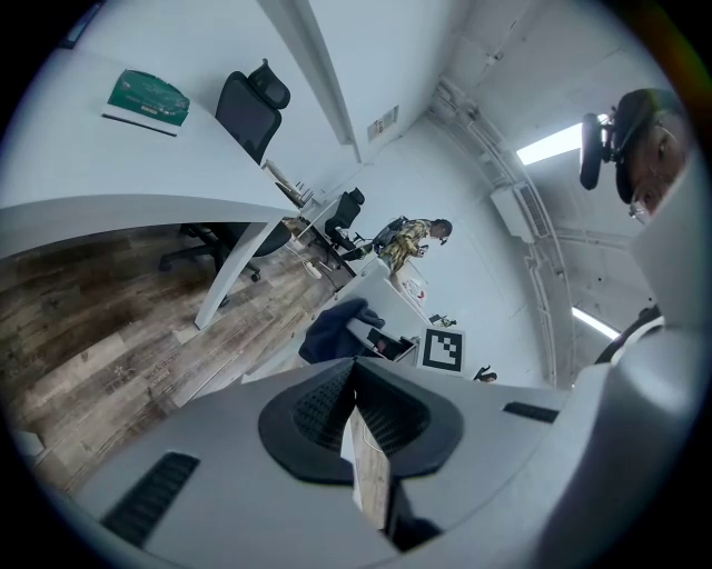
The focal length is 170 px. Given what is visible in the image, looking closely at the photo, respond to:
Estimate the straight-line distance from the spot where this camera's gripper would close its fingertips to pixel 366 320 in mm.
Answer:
168

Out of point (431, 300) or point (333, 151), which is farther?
point (431, 300)

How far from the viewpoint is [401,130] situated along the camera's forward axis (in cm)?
213.6

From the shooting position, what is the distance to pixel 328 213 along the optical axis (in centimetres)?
261.4

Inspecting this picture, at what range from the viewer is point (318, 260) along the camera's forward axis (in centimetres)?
225.8

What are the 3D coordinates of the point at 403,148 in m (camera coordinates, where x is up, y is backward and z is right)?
(2.207, -2.304, 0.818)

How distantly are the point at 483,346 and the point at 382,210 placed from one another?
3.45 m

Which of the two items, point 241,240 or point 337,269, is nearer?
point 241,240

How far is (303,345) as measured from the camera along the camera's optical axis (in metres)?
0.28

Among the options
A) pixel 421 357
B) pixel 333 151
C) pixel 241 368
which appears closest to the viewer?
pixel 421 357

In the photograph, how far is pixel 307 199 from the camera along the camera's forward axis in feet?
6.71

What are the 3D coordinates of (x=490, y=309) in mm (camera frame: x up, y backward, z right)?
(-569, -2753, 2677)

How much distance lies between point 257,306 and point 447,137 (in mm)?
3613

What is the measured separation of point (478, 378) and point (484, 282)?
1990 mm

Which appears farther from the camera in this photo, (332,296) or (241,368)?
(332,296)

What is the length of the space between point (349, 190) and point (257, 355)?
104.39 inches

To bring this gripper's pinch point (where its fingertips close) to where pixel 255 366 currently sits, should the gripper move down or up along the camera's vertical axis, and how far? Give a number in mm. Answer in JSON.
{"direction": "down", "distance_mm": 160}

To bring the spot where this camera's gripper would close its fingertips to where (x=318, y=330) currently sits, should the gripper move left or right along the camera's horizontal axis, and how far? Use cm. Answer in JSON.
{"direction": "left", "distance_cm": 7.0}

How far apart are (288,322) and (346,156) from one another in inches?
90.89

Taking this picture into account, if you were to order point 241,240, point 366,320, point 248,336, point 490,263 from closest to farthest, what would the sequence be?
point 366,320, point 241,240, point 248,336, point 490,263

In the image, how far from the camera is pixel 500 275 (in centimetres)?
258.2

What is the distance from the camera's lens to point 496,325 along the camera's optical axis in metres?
2.81

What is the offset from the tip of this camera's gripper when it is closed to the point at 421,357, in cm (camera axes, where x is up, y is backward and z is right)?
(-4.1, -7.8, 7.4)

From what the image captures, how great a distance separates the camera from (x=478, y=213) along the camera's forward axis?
2.39 metres

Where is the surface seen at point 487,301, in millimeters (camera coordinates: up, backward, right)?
(-407, -2726, 2580)

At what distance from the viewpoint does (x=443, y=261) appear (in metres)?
2.68

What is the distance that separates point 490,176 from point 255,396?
3649 mm
